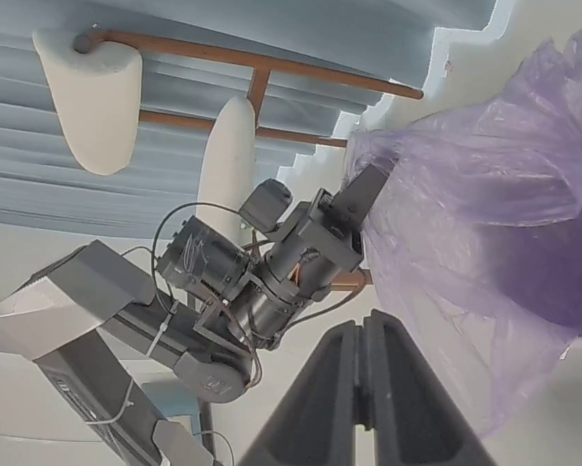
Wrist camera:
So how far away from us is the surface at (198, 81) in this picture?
Roughly 81.5 centimetres.

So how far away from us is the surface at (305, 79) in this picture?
Roughly 76.4 centimetres.

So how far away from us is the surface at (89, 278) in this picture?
Roughly 29.1 centimetres.

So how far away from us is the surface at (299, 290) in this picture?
Roughly 28.8 centimetres.

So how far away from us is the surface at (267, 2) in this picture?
Roughly 54.4 centimetres.

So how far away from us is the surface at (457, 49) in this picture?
Roughly 63.0 centimetres.

